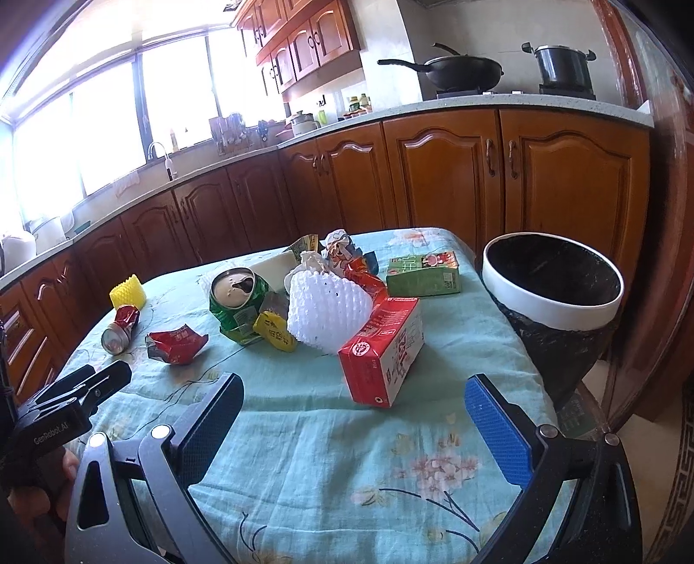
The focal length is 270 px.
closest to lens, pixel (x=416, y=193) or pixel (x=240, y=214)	pixel (x=416, y=193)
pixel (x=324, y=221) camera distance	148.2 centimeters
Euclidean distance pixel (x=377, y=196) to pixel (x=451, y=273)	89.1 centimeters
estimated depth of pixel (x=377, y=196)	107.4 centimeters
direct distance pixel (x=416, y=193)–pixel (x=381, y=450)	92.6 centimeters
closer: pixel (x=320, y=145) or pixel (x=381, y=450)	pixel (x=381, y=450)
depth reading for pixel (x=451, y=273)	28.0 centimeters
